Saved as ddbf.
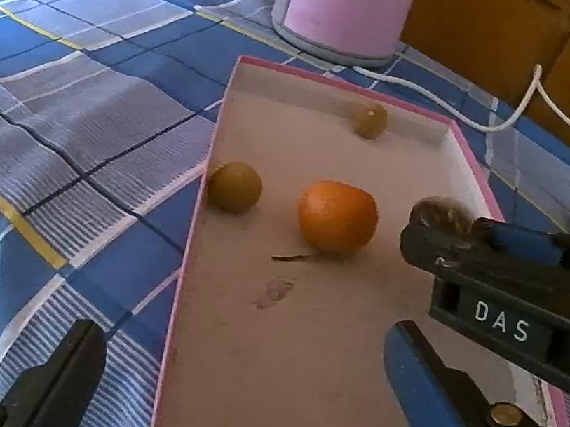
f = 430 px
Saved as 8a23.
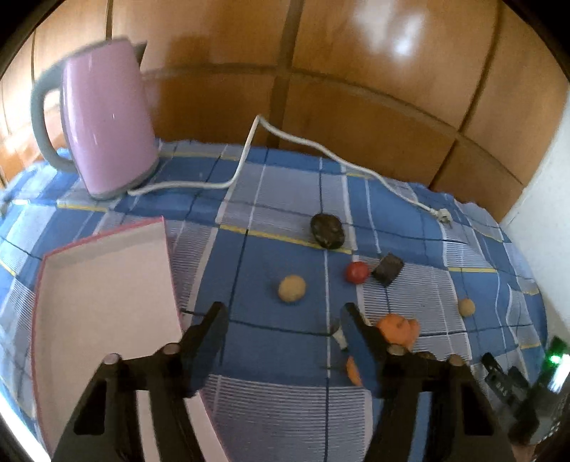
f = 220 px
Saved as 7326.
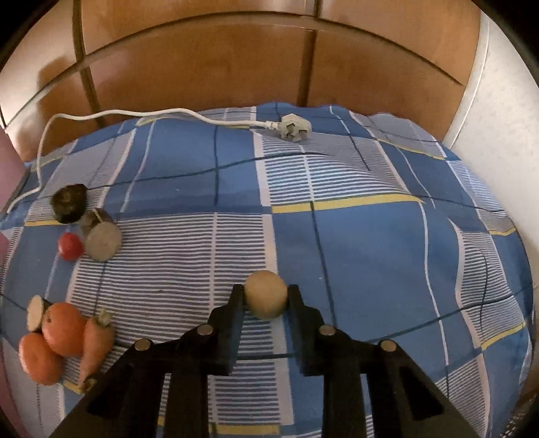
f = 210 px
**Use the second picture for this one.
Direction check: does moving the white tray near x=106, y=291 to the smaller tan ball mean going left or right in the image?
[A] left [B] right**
B

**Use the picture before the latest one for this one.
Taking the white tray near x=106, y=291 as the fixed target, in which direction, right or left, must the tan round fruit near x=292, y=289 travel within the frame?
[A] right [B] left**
B

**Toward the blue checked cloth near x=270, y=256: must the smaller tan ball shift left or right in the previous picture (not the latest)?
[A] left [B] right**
A

